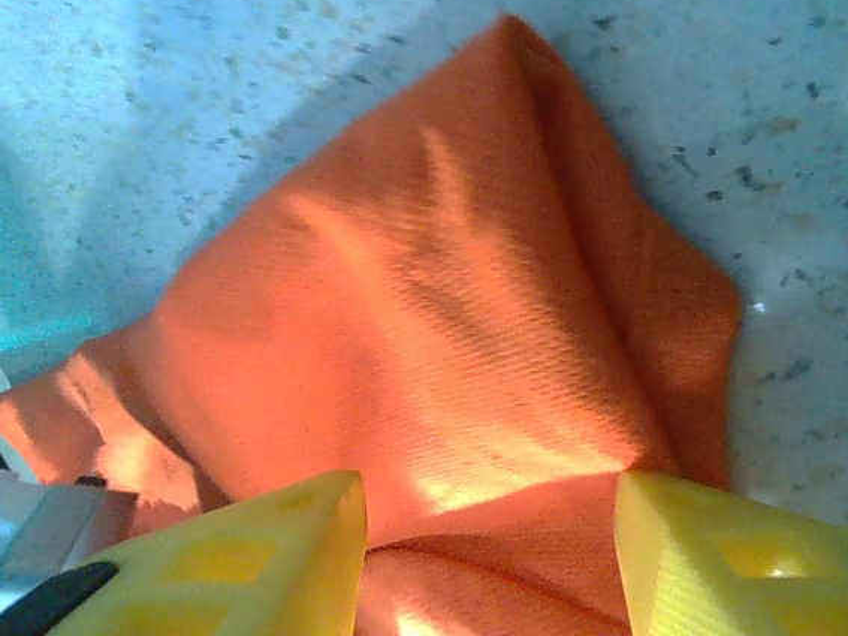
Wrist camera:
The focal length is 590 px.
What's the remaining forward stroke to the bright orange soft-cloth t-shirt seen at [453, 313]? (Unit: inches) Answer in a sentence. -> That'd be 0.6 inches.
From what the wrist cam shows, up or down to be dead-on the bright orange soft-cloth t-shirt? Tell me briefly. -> Up, as the camera sees it.
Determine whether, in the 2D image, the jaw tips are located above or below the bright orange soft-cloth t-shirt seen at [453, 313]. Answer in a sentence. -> The jaw tips appear below the bright orange soft-cloth t-shirt seen at [453, 313] in the 2D image.
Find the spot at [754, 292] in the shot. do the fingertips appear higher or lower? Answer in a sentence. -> In the shot, the fingertips appear lower than the spot at [754, 292].
